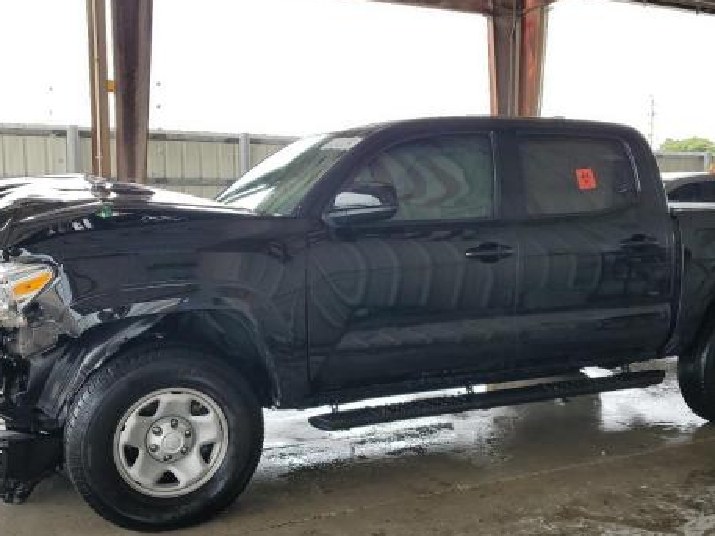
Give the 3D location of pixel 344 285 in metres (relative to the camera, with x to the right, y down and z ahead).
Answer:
(-0.06, 0.08, 3.69)

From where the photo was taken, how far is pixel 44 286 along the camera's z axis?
324 centimetres

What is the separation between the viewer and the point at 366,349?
3.76 m

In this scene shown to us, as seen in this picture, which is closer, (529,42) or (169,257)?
(169,257)

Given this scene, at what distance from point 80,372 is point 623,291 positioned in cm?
285

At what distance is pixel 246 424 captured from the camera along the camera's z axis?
3.49m

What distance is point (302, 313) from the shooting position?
11.8ft

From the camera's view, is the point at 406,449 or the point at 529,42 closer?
the point at 406,449

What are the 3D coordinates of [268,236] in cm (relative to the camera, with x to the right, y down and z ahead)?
(-40, -14, 357)

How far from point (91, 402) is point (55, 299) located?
0.45m

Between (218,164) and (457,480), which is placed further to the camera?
(218,164)

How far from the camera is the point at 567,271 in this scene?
4.16 meters

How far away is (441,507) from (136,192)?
213 centimetres

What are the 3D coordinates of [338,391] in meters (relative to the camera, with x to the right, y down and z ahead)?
(-0.09, 0.60, 3.79)

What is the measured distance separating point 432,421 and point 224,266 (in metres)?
2.21

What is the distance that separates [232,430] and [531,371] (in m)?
1.69

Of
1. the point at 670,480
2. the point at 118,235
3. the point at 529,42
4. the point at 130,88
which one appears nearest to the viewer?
the point at 118,235

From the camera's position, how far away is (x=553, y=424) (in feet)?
16.5

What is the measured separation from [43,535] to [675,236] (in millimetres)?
3642

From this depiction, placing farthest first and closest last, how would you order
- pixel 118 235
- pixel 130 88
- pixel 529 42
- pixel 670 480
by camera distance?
pixel 529 42 → pixel 130 88 → pixel 670 480 → pixel 118 235

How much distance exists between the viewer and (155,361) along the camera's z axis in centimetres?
336

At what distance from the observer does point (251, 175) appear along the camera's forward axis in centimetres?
472

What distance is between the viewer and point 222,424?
11.4 feet
